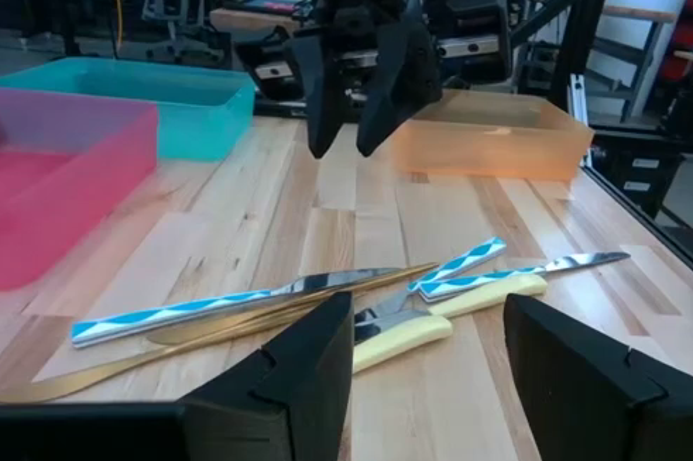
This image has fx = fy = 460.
does the gripper need to shift right to line up with the yellow handle at 487,296
Return a boolean.

True

does the gripper need to shift right to line up with the blade at 577,261
Return a boolean.

True

Tell me the sideways distance I'd have to cover to line up with the pale yellow-handled knife at 390,334. Answer in cm. A rough figure will do. Use signs: + is right.

-1

Tell me whether the hand should shift up or down, as the wrist camera sees it, to point at the pale yellow-handled knife at 390,334.

down

If the end effector travels 40 centimetres straight along where it's pointed, does it stop short of the blade at 577,261? Return a boolean.

False

Along the approach axis, how far is the yellow handle at 487,296 ahead of the jaws? Answer in cm. A rough figure will do.

21

Camera distance of the pale yellow-handled knife at 390,334? Answer in cm. A rough figure will do.

28

